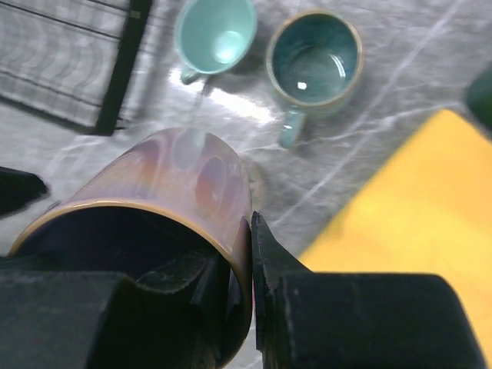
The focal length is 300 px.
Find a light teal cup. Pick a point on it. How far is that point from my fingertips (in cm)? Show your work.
Where the fingertips would meet: at (241, 220), depth ~ 14.9 cm
Light teal cup: at (216, 30), depth ~ 37.3 cm
Ahead = object depth - fingertip depth = 37.3 - 14.9 = 22.4 cm
Right of the fingertips ~ -3.9 cm
Down from the fingertips ~ -20.8 cm
Straight-line distance = sqrt(ahead**2 + right**2 + down**2) = sqrt(22.4**2 + (-3.9)**2 + (-20.8)**2) = 30.8 cm
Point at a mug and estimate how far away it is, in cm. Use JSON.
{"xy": [315, 55], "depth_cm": 35.9}
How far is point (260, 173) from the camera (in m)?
0.396
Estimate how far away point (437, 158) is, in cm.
32.3
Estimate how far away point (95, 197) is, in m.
0.092
